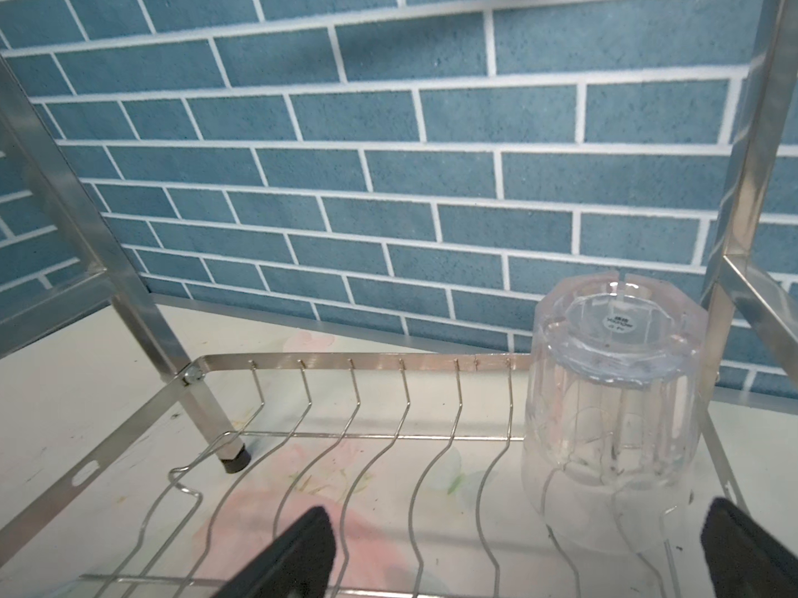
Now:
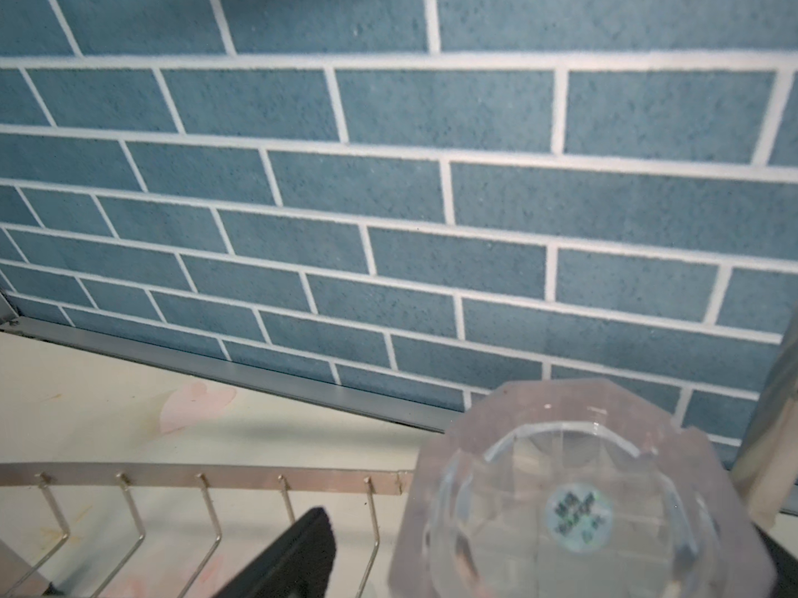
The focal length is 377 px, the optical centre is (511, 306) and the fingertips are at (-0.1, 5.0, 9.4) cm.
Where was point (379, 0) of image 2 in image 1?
[454, 42]
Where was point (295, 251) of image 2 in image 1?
[379, 226]
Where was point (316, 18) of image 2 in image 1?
[408, 55]
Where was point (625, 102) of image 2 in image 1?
[627, 104]
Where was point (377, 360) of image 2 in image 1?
[439, 312]
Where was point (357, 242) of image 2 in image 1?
[429, 217]
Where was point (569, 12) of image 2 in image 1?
[586, 45]
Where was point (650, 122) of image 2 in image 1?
[645, 117]
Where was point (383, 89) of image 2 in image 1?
[453, 102]
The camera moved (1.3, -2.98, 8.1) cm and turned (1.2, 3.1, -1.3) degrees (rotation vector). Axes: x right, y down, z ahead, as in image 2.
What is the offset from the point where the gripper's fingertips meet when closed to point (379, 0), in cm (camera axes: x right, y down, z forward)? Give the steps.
Match in image 1: (454, 42)
Lens distortion: small
Without the rotation = (454, 42) rotated by (-1.2, -3.1, 1.3) degrees = (440, 50)
Disparity in x = 440 - 379 = 61 px
Pixels from centre = 440 - 511 = -71 px
Depth = (focal length * move right - pixels from centre * move ahead) / disparity = (377 * 1.3 - (-71) * 8.1) / 61 = (490.1 - (-575.1)) / 61 = 1065.2 / 61 = 17.5 cm
Right of the camera ≈ -6.1 cm
Down from the camera ≈ -13.4 cm
From the fingertips = (right, down, depth) - fingertips = (-6.1, -13.4, 17.5) - (-0.1, 5.0, 9.4) = (-6.0, -18.4, 8.1) cm
Would the fingertips close on that exact spot? no
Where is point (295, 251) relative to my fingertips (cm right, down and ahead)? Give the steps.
Match in image 1: (379, 226)
Lens distortion: small
Without the rotation = (379, 226) rotated by (-1.2, -3.1, 1.3) degrees = (358, 229)
Disparity in x = 358 - 295 = 63 px
Pixels from centre = 358 - 511 = -153 px
Depth = (focal length * move right - pixels from centre * move ahead) / disparity = (377 * 1.3 - (-153) * 8.1) / 63 = (490.1 - (-1239.3)) / 63 = 1729.4 / 63 = 27.5 cm
Right of the camera ≈ -15.9 cm
Down from the camera ≈ -3.8 cm
From the fingertips = (right, down, depth) - fingertips = (-15.9, -3.8, 27.5) - (-0.1, 5.0, 9.4) = (-15.8, -8.8, 18.1) cm
Would the fingertips close on that exact spot? no
